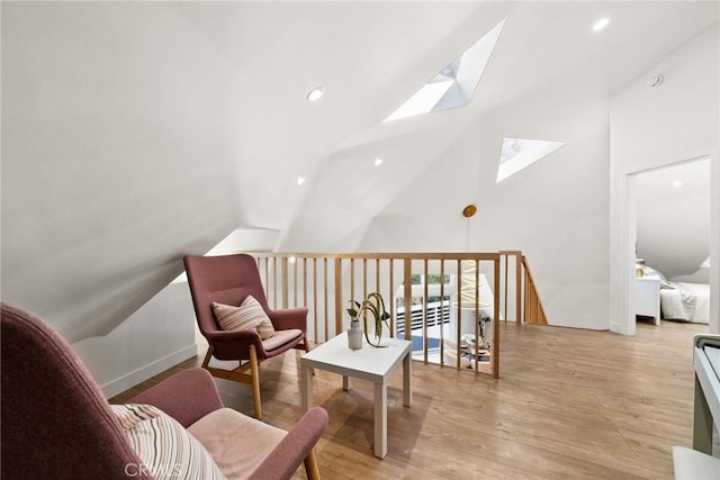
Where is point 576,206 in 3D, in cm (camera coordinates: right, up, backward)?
(329, 51, -441)

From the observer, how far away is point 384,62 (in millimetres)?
2172

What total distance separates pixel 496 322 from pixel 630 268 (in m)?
2.12

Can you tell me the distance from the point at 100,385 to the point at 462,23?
368 cm

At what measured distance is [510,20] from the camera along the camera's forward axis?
7.29 ft

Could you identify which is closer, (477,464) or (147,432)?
(147,432)

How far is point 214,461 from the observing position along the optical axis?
36.2 inches

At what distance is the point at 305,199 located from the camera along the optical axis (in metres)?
3.77

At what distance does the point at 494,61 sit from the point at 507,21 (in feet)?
1.42

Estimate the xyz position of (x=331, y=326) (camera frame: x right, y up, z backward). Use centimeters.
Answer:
(-50, -151, -504)

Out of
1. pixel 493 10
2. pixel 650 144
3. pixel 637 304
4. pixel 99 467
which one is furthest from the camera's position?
pixel 637 304

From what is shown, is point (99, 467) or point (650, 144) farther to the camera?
point (650, 144)

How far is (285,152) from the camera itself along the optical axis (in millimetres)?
2439

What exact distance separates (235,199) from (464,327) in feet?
19.1

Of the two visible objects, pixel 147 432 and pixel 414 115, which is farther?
pixel 414 115

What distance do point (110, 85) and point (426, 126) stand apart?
3.22m

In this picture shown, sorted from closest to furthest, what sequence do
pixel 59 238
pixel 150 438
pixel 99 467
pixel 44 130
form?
pixel 99 467, pixel 150 438, pixel 44 130, pixel 59 238

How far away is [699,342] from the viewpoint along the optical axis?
49.0 inches

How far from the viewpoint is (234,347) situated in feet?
6.43

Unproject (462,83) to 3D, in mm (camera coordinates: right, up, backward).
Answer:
(1152, 1750, -3242)

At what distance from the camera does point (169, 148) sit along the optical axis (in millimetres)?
1496

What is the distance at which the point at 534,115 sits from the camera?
3672 millimetres

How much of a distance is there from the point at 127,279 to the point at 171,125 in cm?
114
